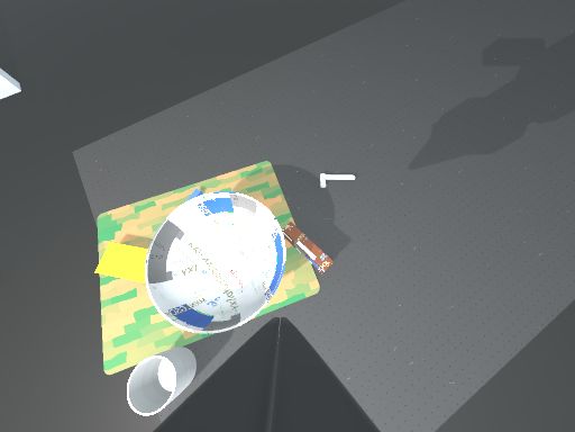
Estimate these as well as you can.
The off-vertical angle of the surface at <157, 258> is 13 degrees.
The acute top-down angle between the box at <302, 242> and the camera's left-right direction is 45 degrees.
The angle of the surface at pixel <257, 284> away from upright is 40 degrees.
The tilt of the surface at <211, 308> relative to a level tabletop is 57 degrees.
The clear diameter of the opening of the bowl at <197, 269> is 6.5 in.
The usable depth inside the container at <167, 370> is 2.1 in.
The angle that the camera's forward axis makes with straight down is 21 degrees.
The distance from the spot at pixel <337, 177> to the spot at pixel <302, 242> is 5.7 in.
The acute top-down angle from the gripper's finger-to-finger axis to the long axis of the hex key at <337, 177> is 2 degrees.
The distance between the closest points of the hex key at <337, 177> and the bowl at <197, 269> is 5.1 in.
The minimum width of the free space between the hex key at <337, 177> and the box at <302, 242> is 3.7 in.
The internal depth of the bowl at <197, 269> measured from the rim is 3.2 in.
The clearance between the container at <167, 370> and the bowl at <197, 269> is 1.7 in.
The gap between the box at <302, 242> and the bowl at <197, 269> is 0.7 in.
